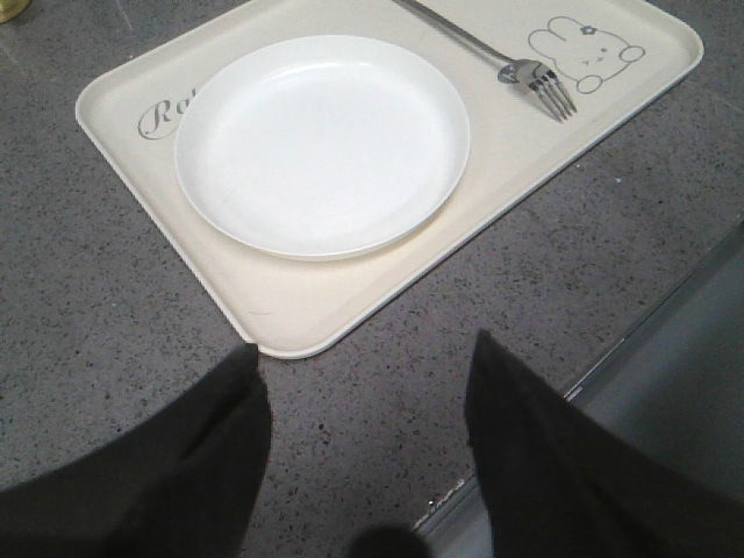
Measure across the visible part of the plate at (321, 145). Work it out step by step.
Physical size ≈ 18.3 cm
Opposite edges: (176, 147), (469, 147)
Size in pixels = 469 − 176 = 293 px
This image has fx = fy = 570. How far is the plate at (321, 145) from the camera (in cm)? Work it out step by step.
Distance from the camera = focal length × physical size ÷ size in pixels = 570 × 18.3 ÷ 293 = 35.6 cm
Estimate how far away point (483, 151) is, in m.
0.37
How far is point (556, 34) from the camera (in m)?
0.42
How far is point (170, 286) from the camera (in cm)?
32.5
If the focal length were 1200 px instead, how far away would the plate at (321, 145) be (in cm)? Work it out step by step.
Distance from the camera = focal length × physical size ÷ size in pixels = 1200 × 18.3 ÷ 293 = 74.9 cm
